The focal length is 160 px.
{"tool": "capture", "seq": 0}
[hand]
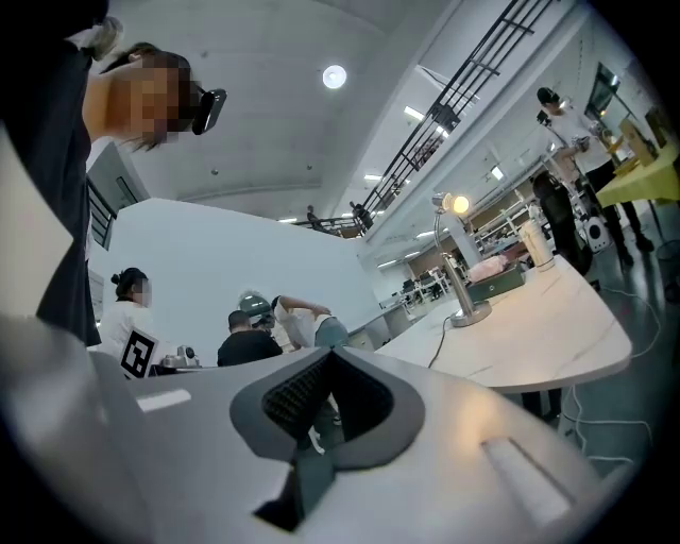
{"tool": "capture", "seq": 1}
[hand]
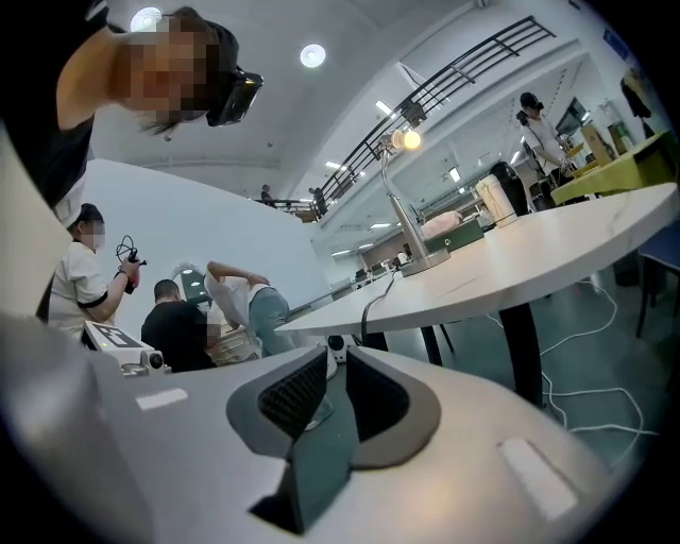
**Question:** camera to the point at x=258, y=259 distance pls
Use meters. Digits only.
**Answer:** 1.86

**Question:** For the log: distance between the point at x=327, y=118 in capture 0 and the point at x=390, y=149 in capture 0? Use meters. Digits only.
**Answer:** 2.25

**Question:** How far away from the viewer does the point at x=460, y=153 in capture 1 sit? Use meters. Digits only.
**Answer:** 2.65

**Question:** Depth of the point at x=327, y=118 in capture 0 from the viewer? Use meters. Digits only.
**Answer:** 3.69

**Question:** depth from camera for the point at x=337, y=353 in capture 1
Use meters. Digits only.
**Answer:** 1.48

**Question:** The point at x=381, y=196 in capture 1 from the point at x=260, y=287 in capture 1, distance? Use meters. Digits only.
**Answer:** 3.80

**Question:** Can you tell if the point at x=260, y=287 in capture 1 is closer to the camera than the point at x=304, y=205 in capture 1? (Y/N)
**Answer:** Y

